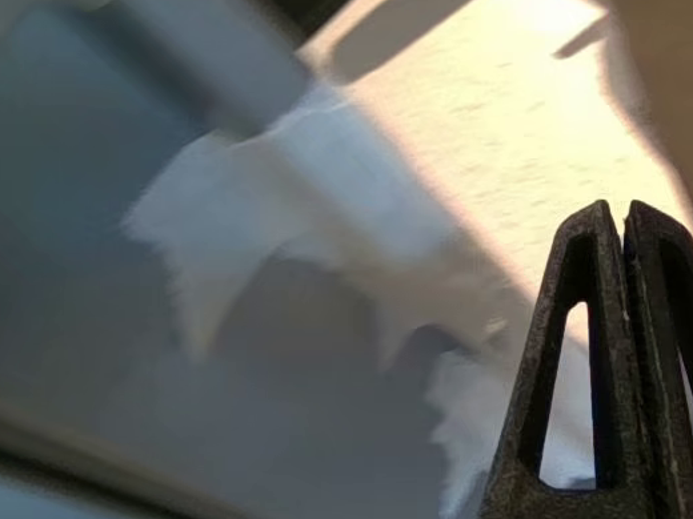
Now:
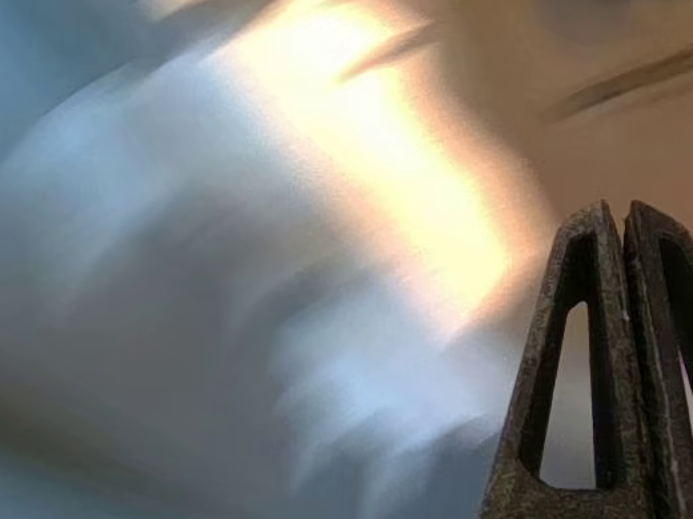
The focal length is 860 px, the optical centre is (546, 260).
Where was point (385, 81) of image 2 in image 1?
[582, 67]
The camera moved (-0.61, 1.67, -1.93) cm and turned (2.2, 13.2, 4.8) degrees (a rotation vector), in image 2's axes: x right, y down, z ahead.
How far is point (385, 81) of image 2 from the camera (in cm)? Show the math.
In image 1: (582, 67)
Lens distortion: small
With the camera's turn undone = (582, 67) rotated by (-2.2, -13.2, -4.8) degrees = (367, 104)
Shift in y = 104 − 81 = 23 px
Pixels from centre = 104 − 260 = -156 px
Depth = (focal length × move down − pixels from centre × move ahead) ÷ shift = (860 × 1.67 − (-156) × (-1.93)) ÷ 23 = (1436.2 − 301.08) ÷ 23 = 1135.12 ÷ 23 = 49.4 cm
